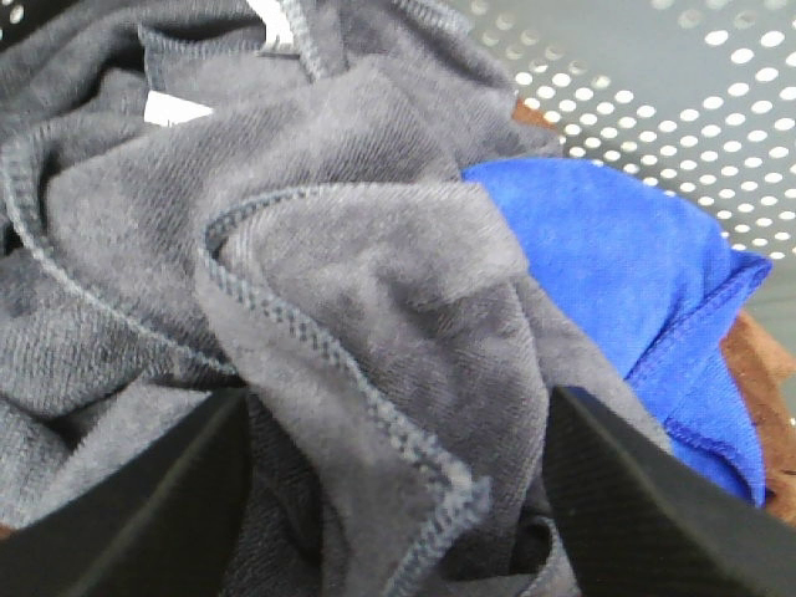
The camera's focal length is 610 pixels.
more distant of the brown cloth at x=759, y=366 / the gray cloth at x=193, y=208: the brown cloth
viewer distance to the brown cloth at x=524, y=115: 23.6 cm
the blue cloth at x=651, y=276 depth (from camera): 21.7 cm
